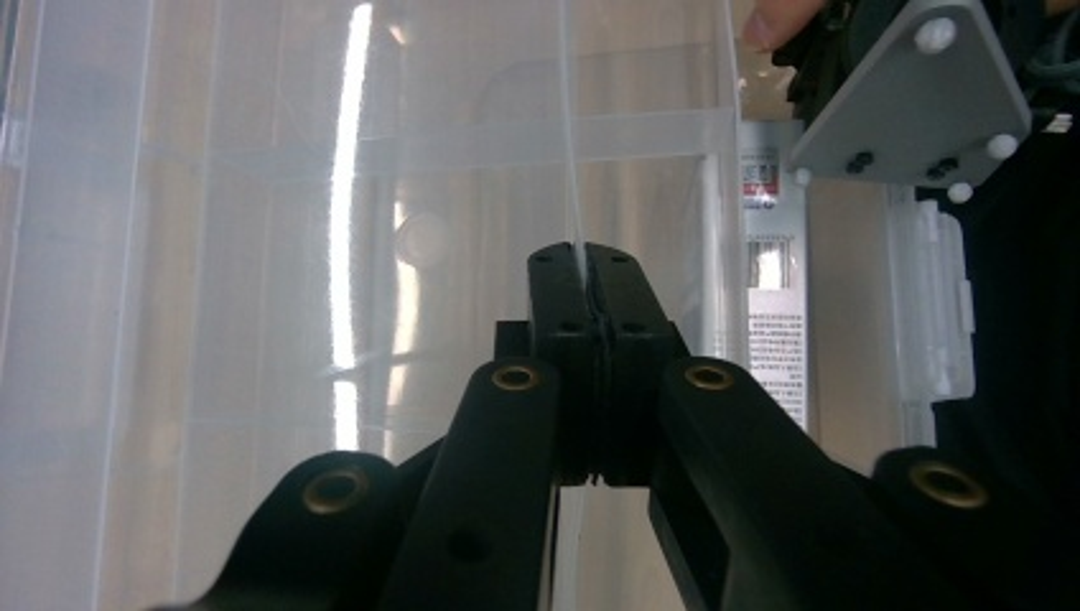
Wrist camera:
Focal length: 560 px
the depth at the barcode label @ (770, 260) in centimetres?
Roughly 19 cm from the viewpoint.
